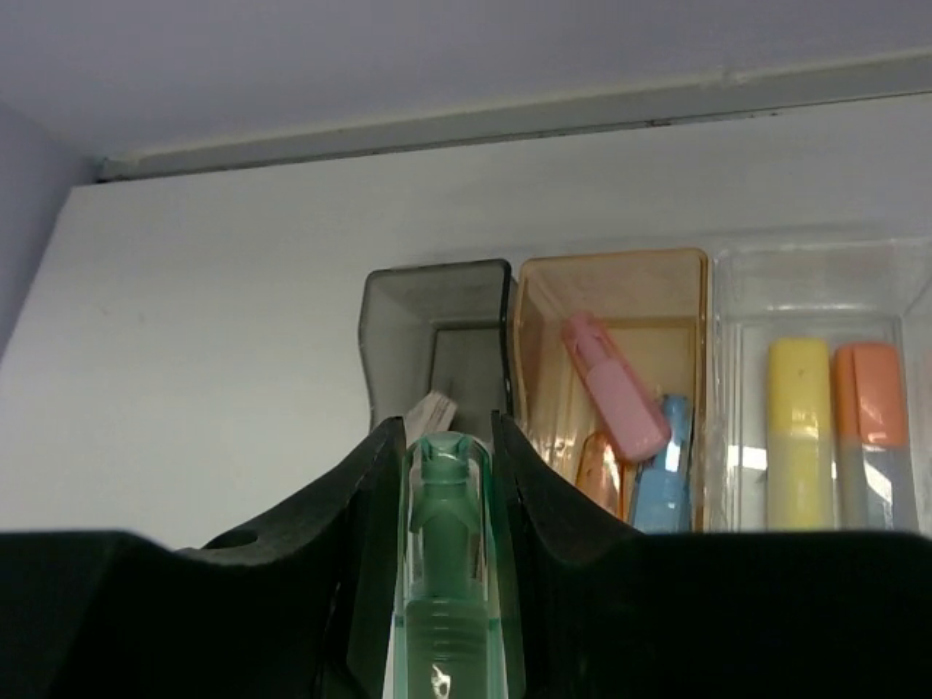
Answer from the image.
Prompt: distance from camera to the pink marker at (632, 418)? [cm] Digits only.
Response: 26.4

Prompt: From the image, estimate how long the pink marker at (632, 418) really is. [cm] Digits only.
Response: 8.1

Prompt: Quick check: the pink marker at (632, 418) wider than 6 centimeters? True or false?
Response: False

